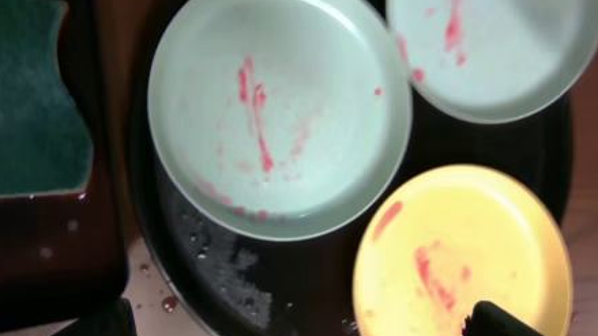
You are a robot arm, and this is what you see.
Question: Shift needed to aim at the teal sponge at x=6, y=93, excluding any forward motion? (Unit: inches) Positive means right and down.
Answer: (-6.5, +0.0)

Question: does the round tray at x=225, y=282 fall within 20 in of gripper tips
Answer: yes

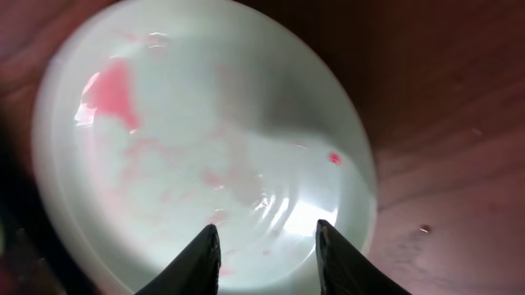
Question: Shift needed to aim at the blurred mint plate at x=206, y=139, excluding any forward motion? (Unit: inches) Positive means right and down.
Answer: (-1.2, -0.5)

